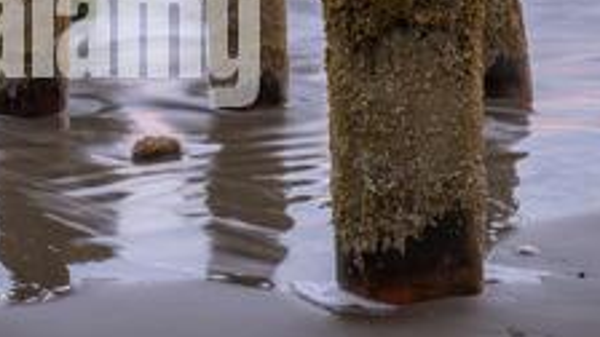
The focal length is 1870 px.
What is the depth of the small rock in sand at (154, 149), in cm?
867.2
